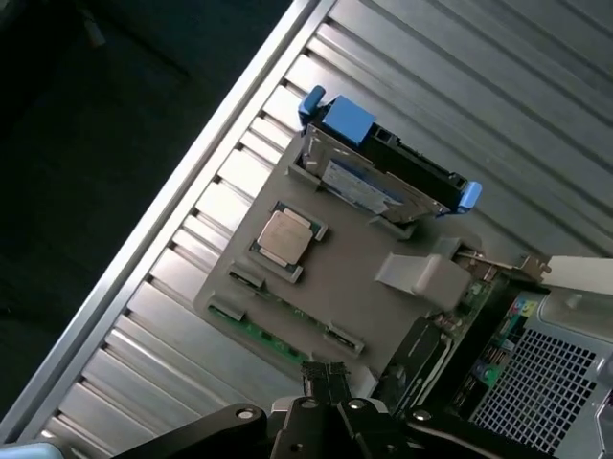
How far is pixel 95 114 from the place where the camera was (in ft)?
4.069

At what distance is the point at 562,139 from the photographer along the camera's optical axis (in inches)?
15.38

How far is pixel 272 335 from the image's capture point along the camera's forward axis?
0.364 meters

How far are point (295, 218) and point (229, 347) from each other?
145 mm

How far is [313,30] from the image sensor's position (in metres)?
0.386

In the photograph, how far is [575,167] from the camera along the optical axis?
1.280ft

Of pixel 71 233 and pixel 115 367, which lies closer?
pixel 115 367

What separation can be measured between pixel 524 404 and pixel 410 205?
6.87 inches

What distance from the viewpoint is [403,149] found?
22.6 centimetres

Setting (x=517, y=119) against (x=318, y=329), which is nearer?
(x=318, y=329)

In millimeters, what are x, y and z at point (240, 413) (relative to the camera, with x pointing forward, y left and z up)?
(100, 17, -48)

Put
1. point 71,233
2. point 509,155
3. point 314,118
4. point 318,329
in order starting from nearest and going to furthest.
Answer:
point 314,118 < point 318,329 < point 509,155 < point 71,233

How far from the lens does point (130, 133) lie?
4.058ft

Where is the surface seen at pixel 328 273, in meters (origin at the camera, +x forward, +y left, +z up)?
(0.368, -0.022, -0.038)

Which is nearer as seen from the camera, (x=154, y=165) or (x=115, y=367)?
(x=115, y=367)

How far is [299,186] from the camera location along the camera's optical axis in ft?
1.219

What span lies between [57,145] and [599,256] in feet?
4.729

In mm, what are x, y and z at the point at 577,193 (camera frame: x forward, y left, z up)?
(390, -284, 42)

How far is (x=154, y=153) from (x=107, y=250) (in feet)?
1.144

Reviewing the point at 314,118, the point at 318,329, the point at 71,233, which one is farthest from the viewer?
the point at 71,233

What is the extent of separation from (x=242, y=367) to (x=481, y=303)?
0.751ft

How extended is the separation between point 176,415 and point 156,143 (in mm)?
1052

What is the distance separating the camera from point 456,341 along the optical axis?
0.974 feet
